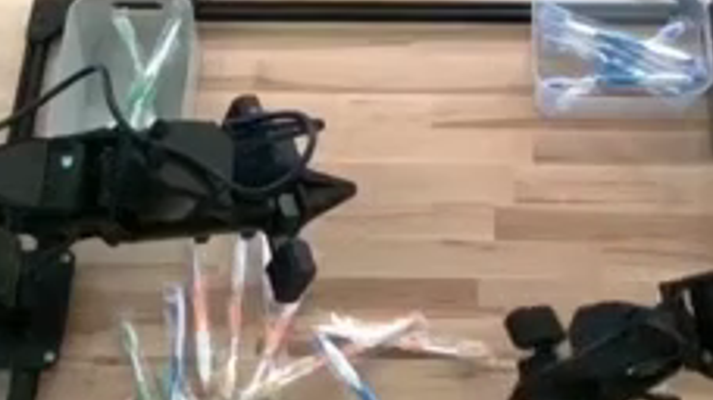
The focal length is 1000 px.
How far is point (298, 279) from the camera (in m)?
0.789
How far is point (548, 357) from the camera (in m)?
0.924
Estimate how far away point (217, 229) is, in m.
0.810
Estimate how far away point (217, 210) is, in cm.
79.3
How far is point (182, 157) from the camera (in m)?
0.713
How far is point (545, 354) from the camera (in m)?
0.926
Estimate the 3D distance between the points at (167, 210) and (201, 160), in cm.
5.1
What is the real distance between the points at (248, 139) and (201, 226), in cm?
8.0
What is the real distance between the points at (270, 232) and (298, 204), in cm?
3.3
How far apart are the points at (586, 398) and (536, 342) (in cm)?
8.0
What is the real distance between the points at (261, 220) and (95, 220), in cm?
14.2
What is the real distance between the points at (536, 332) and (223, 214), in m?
0.307
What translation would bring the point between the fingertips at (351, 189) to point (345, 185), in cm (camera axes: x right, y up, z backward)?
-0.5, 0.3, 1.2
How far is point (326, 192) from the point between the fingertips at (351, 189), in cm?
3.5
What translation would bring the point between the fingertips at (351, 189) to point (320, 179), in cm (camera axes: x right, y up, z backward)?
-2.5, 0.9, 2.6
